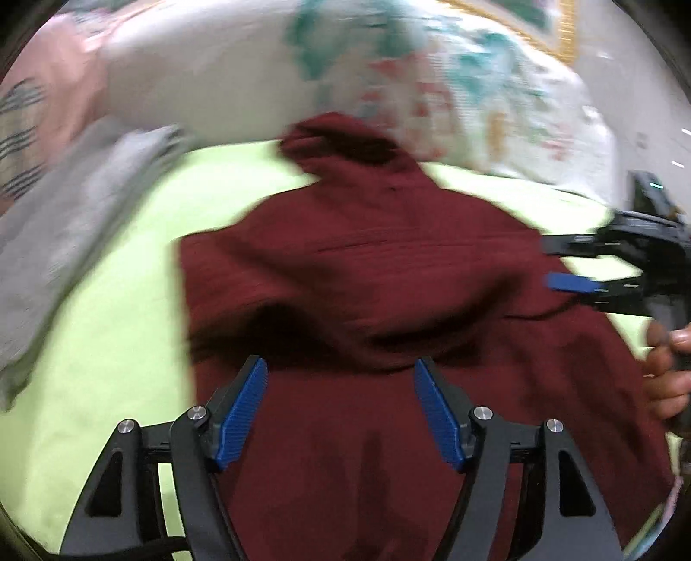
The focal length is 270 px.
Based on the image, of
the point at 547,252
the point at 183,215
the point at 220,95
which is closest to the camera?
the point at 547,252

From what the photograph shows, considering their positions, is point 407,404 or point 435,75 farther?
point 435,75

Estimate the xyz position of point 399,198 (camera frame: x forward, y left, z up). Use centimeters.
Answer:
(34.6, -8.2, 12.9)

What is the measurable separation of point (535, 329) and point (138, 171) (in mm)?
550

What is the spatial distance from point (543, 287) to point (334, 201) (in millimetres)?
293

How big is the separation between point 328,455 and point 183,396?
10.8cm

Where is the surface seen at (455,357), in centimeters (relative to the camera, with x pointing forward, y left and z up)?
(20.1, -9.6, -5.4)

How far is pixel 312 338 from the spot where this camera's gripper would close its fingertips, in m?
0.066

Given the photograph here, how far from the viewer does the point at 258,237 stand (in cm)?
27.1

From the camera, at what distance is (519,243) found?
33.1cm

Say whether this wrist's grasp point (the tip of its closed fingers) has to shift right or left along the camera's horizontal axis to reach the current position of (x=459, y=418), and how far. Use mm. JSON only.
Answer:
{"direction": "right", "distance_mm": 38}

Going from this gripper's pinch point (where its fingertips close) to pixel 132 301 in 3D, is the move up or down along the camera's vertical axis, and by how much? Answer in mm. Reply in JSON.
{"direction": "up", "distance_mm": 25}

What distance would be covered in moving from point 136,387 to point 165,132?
42.6cm

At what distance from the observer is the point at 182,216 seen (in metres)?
0.294

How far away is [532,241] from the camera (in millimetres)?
335

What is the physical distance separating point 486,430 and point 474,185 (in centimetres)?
49.4

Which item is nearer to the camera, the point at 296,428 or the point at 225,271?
the point at 296,428

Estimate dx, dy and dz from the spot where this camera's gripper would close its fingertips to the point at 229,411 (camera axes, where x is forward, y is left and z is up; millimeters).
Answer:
(-56, 35, -4)

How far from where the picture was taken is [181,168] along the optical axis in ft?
1.192

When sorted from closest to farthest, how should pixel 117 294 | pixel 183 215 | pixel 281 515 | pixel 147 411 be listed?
pixel 281 515
pixel 147 411
pixel 117 294
pixel 183 215

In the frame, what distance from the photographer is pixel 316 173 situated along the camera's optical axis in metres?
0.351

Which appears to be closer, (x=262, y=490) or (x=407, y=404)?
(x=262, y=490)

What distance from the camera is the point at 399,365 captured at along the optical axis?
0.189 m

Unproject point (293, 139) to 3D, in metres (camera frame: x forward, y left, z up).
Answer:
(0.390, 0.077, 0.256)

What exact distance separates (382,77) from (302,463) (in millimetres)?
543

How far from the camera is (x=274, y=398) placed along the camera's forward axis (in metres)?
0.164

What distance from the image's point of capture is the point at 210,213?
0.302 m
